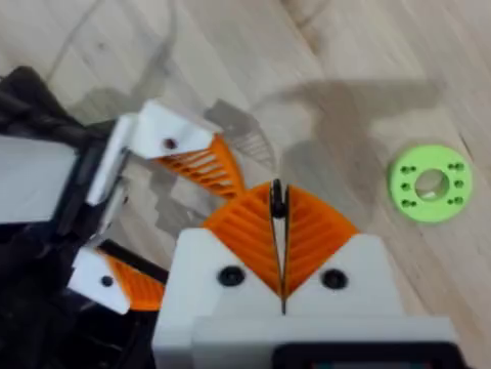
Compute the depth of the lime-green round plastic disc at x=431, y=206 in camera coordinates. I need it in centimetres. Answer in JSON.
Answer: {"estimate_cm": 42}
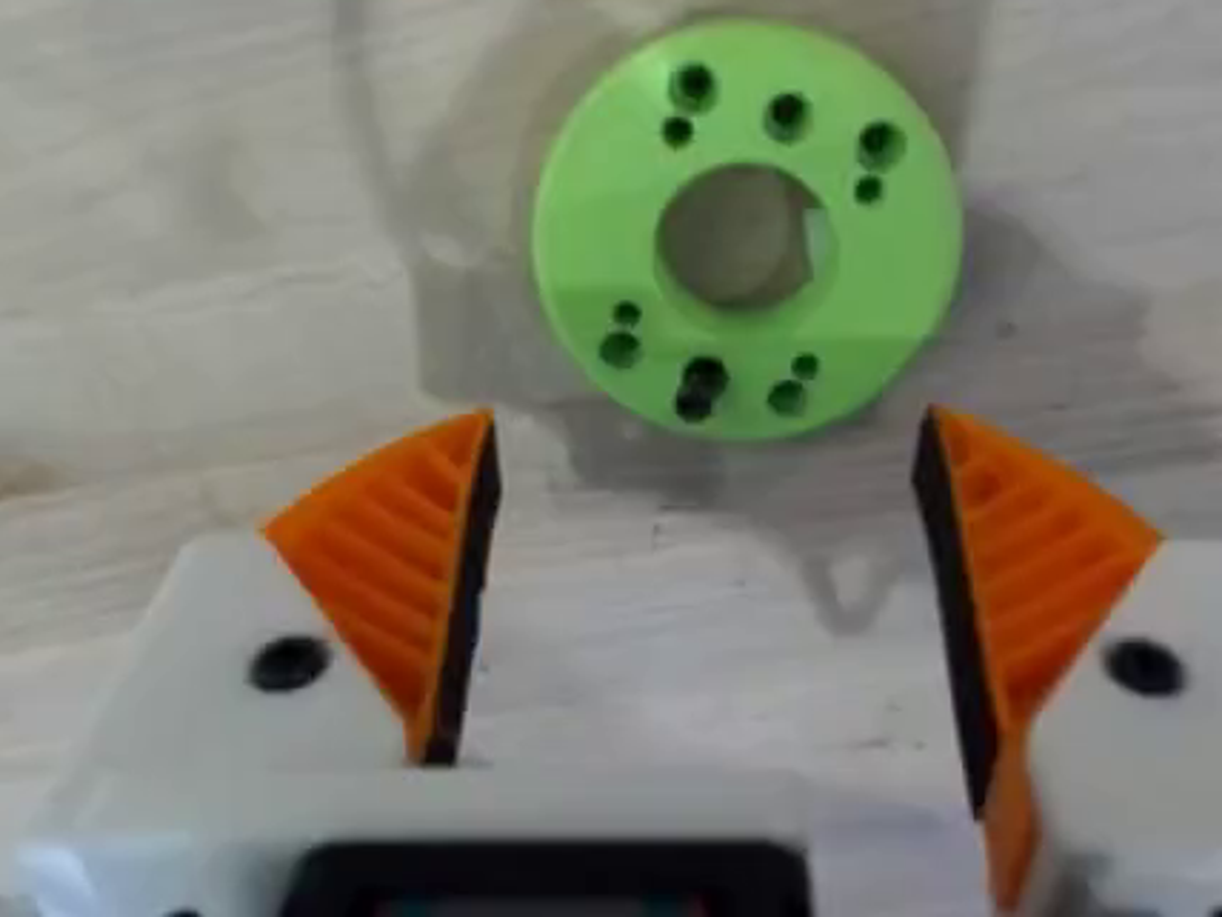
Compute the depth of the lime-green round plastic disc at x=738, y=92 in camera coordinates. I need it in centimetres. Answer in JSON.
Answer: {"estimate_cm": 20}
